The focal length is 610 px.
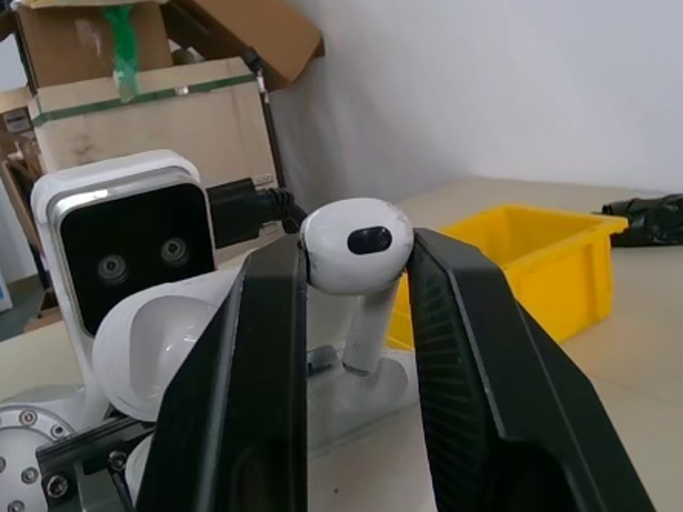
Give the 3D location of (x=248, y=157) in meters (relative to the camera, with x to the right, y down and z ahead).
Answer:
(-0.168, -0.178, 1.079)

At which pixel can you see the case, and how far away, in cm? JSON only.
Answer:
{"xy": [166, 342], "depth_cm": 16.2}

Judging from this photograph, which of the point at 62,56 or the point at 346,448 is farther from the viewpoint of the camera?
the point at 62,56

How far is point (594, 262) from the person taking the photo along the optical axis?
45.3 centimetres

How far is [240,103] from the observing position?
1047mm

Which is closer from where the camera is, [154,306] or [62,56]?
[154,306]

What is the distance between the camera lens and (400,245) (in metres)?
0.095

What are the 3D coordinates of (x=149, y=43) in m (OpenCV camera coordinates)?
(-0.317, -0.352, 0.972)

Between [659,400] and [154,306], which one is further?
[659,400]

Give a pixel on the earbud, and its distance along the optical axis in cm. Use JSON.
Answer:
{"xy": [359, 260], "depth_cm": 9.4}

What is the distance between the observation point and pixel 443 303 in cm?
7.5

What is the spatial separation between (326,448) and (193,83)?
3.236 feet

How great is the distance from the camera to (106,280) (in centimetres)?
17.1

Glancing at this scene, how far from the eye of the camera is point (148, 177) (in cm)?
17.3

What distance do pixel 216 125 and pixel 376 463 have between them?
39.03 inches

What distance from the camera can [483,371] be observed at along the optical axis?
65 mm

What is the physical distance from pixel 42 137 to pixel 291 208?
847mm

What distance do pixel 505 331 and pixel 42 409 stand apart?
20.6 cm

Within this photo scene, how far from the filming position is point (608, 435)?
2.45 inches
